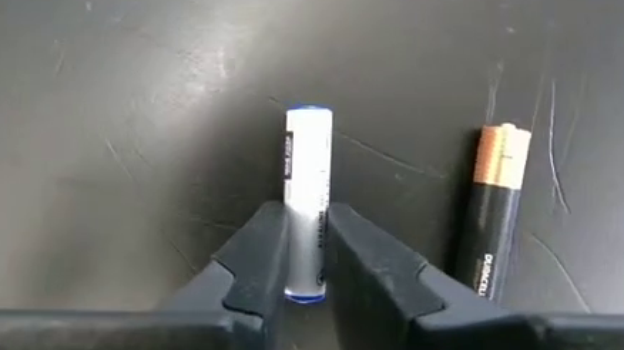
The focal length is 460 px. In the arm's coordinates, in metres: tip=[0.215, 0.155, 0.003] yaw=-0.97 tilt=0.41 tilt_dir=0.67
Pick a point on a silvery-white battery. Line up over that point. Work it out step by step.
Silvery-white battery: at (307, 195)
Spot straight below the gripper: (304, 228)
Gap right in the picture ≈ 0.000 m
Gap up in the picture ≈ 0.009 m
Picture right, in the arm's axes = (cos(yaw), sin(yaw)) = (cos(-0.97), sin(-0.97)) = (0.565, -0.825)
Picture up, in the arm's axes = (-sin(yaw), cos(yaw)) = (0.825, 0.565)
Move = gap right * picture right + gap up * picture up = 0.000 * (0.565, -0.825) + 0.009 * (0.825, 0.565) = (0.007, 0.005) m
Target = tip + move = (0.215, 0.155) + (0.007, 0.005) = (0.222, 0.160) m
Distance to move = sqrt(0.007^2 + 0.005^2) = 0.009 m
Lined up to begin with (within 0.02 m)? 0.009 < 0.02, so yes
